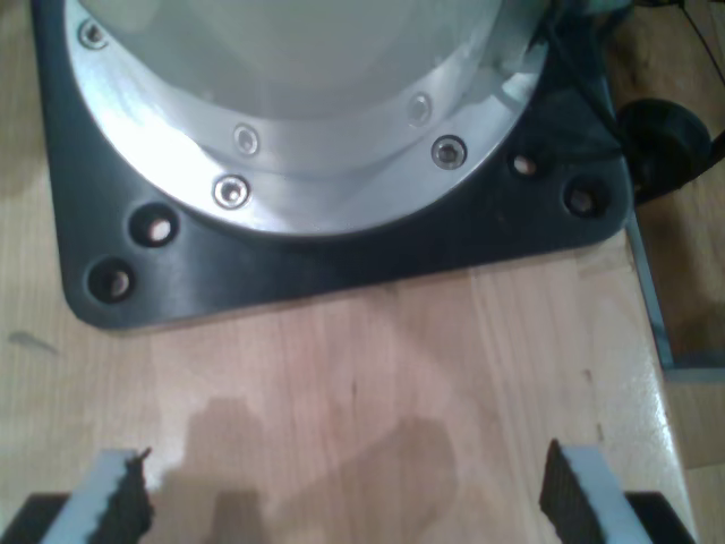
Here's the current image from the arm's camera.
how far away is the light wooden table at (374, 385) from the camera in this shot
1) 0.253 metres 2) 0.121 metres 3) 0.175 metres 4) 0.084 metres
3
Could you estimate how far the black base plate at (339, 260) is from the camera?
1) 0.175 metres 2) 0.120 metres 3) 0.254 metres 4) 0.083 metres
1
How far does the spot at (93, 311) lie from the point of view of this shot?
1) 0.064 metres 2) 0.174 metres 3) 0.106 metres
2
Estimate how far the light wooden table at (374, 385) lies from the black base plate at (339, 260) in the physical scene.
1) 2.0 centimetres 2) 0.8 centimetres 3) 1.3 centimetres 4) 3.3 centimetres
4
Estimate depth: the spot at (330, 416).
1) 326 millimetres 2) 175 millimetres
2
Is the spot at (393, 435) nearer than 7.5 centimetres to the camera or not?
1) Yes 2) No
2
